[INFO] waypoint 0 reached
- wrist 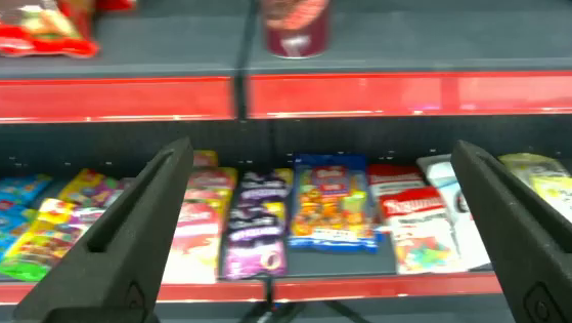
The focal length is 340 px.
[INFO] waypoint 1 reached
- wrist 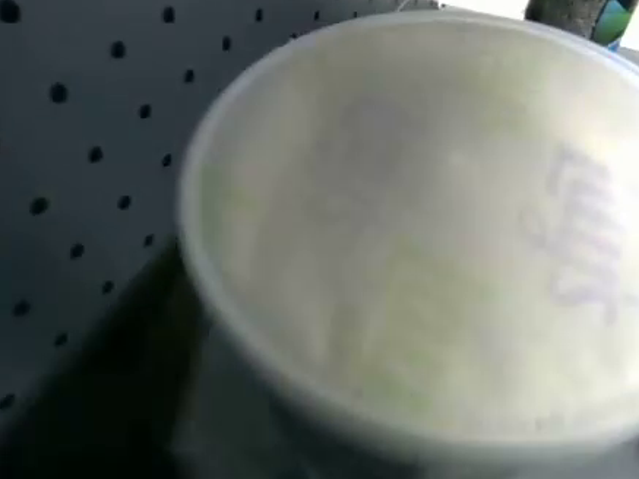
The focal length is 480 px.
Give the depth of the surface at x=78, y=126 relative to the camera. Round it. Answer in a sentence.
Measured from the camera, the surface at x=78, y=126 is 0.17 m away.
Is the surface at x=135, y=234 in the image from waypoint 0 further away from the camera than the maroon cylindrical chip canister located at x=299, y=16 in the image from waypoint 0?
Nope.
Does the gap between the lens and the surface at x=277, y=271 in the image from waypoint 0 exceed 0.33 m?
Yep.
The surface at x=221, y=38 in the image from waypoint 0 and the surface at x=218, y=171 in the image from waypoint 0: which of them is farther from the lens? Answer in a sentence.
Measured from the camera, the farther of the surface at x=221, y=38 in the image from waypoint 0 and the surface at x=218, y=171 in the image from waypoint 0 is the surface at x=218, y=171 in the image from waypoint 0.
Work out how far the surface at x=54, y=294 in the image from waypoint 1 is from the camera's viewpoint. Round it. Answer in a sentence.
The surface at x=54, y=294 in the image from waypoint 1 lies at roughly 0.19 m from the camera.
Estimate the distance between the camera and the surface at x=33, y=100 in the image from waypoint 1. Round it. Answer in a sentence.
The range from the camera to the surface at x=33, y=100 in the image from waypoint 1 is 0.16 m.
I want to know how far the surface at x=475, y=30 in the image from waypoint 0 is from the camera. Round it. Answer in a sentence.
The scene depth at the surface at x=475, y=30 in the image from waypoint 0 is 0.37 m.
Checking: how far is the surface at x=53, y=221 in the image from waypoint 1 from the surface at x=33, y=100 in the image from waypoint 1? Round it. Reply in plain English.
Straight-line distance, the surface at x=53, y=221 in the image from waypoint 1 to the surface at x=33, y=100 in the image from waypoint 1: 0.04 m.
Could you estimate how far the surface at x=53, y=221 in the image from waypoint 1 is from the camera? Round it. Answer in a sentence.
The scene depth at the surface at x=53, y=221 in the image from waypoint 1 is 0.18 m.
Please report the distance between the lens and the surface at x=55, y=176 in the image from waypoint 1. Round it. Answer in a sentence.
Relative to the camera, the surface at x=55, y=176 in the image from waypoint 1 sits at a depth of 0.17 m.
